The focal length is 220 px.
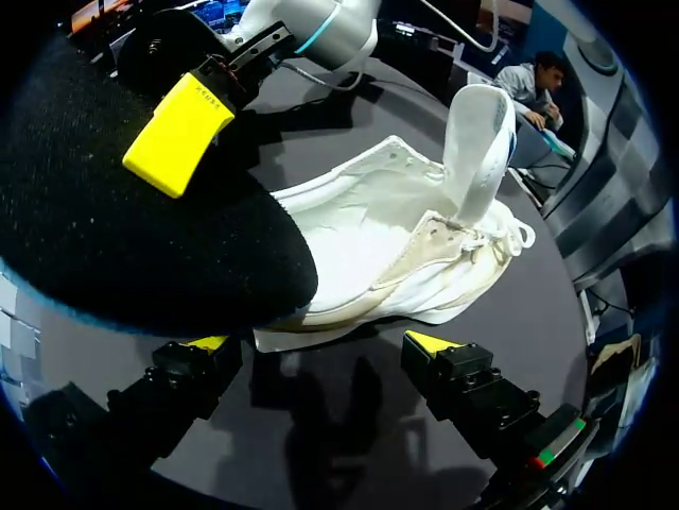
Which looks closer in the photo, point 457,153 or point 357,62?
point 457,153

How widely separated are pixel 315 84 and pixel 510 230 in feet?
1.643

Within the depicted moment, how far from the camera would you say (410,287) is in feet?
0.370

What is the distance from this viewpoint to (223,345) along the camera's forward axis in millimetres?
86

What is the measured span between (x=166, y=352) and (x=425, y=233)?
120 mm

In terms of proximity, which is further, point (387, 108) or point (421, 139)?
point (387, 108)

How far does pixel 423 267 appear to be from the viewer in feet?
0.352

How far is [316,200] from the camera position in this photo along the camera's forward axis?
0.137 metres

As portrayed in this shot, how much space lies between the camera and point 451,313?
0.168m

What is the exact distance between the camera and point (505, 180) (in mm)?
294

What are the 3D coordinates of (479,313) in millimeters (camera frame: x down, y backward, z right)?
(62, -188, 151)

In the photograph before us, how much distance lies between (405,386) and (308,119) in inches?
15.32

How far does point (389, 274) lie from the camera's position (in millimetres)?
102

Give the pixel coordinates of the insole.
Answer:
(138, 223)

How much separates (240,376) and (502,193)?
0.420 m

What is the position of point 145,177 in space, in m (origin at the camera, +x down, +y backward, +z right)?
(-0.018, -0.039, -0.046)

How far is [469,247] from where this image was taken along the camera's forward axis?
115 mm

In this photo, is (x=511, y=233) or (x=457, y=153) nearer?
(x=457, y=153)

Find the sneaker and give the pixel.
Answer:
[403,249]
